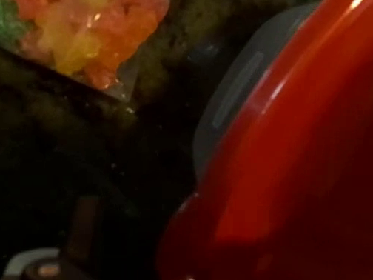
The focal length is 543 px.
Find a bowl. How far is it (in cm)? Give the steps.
Position in the image: (231, 89)
Endpoints: (193, 155), (292, 7)
Size in pixels = √((292 - 193)² + (155 - 7)²) = 178 px
Physical size ≈ 8.6 cm
Distance = focal length × physical size / size in pixels = 543 × 8.6 / 178 = 26.2 cm
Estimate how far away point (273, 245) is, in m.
0.190
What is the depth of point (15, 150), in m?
0.243
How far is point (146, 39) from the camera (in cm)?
24.3
